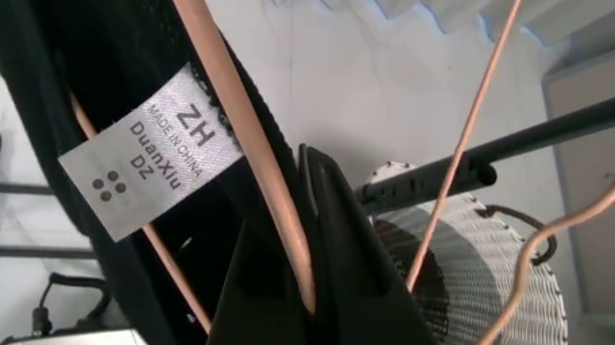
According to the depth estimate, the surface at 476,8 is 1.29 meters from the camera.
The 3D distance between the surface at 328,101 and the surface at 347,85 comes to 0.08 meters.
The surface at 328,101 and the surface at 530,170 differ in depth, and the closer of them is the surface at 328,101.
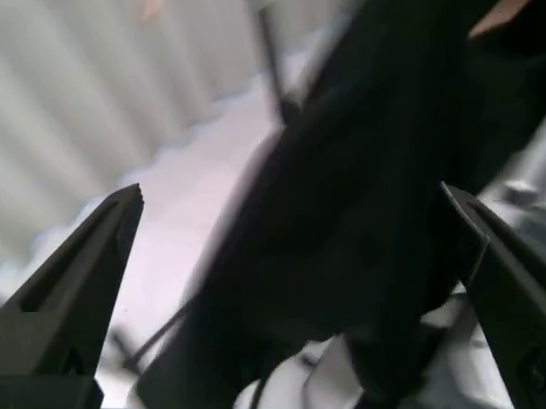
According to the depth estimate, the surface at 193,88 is 1.51 meters from the camera.
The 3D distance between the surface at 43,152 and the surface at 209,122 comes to 0.66 meters.
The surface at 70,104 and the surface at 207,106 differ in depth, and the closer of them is the surface at 70,104.
